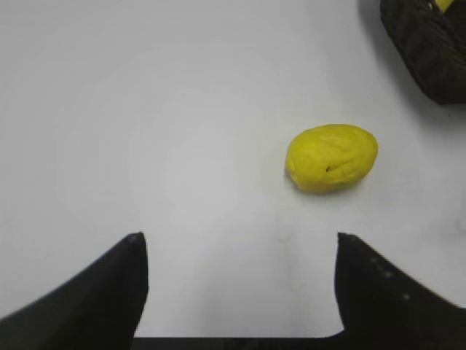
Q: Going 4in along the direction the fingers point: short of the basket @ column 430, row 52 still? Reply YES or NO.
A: YES.
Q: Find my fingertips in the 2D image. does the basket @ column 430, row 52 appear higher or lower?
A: Higher.
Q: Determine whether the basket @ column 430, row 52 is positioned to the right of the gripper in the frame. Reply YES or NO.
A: YES.
